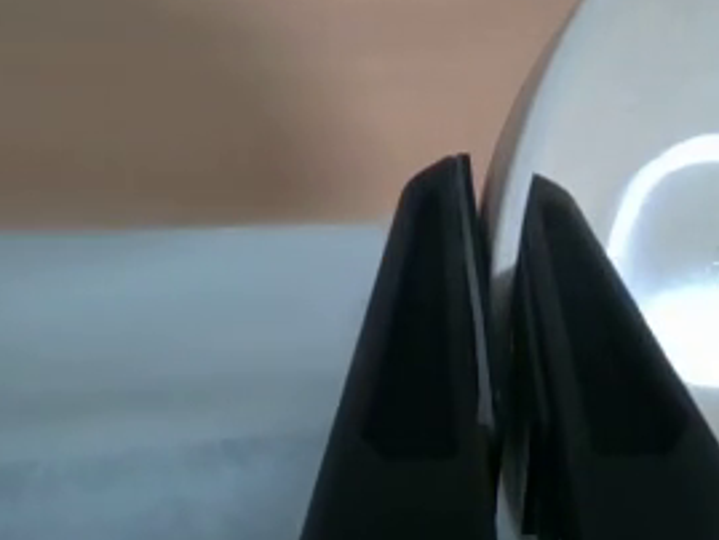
**Question:** Tell me which of the surface at x=284, y=479 and the surface at x=332, y=153 sits nearer to the lens.
**Answer:** the surface at x=332, y=153

**Question:** Can you tell how far the surface at x=306, y=68 is from the camera?
**Answer:** 30.8 centimetres

**Question:** Range to the surface at x=233, y=102?
**Answer:** 29.5 centimetres

